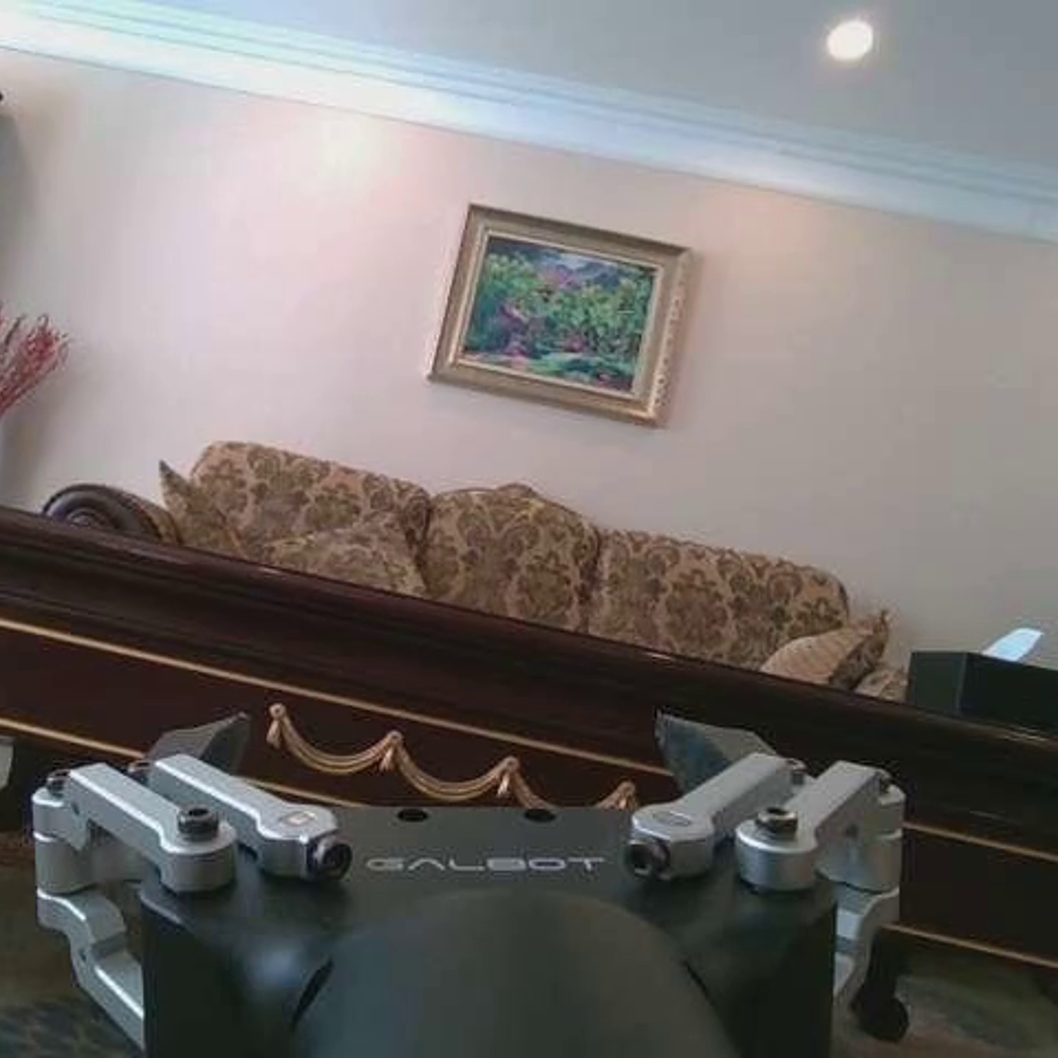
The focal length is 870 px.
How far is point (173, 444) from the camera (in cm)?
301.7
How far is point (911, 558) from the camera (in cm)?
288.3
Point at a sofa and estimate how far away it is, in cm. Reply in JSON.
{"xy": [490, 554], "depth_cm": 262.3}
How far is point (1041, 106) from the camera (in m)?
2.727
